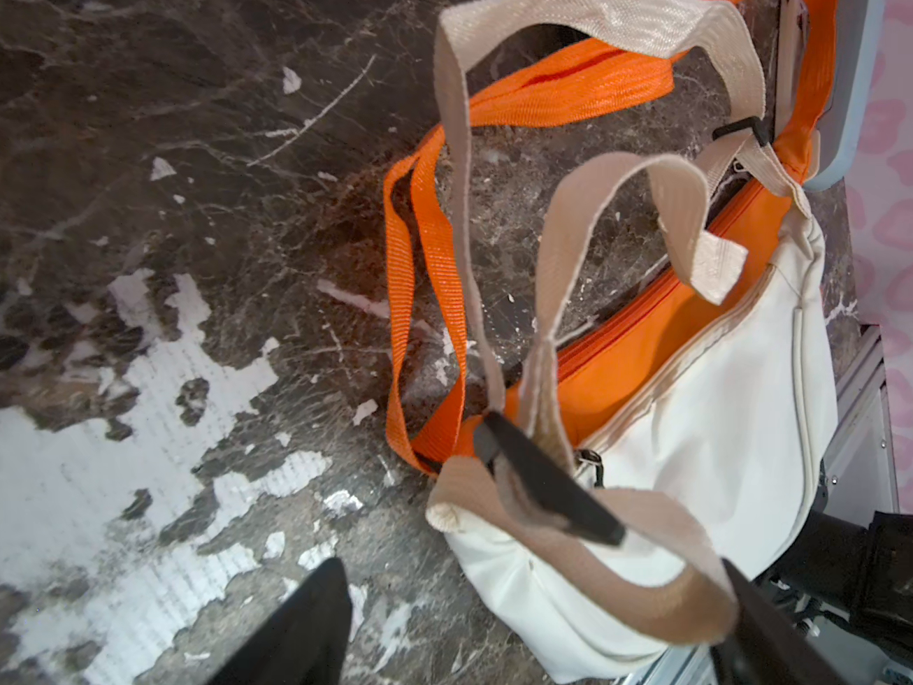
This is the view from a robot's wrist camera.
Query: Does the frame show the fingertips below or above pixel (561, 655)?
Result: In the frame, the fingertips are above pixel (561, 655).
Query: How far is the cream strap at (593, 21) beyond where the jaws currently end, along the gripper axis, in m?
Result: 0.144 m or so.
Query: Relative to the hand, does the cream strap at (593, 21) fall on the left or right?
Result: Right, as far as I can tell.
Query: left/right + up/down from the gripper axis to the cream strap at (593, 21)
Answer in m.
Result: You'd move 0.026 m right and 0.101 m up.
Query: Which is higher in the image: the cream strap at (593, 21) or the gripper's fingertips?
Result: In the image, the cream strap at (593, 21) appears higher than the gripper's fingertips.
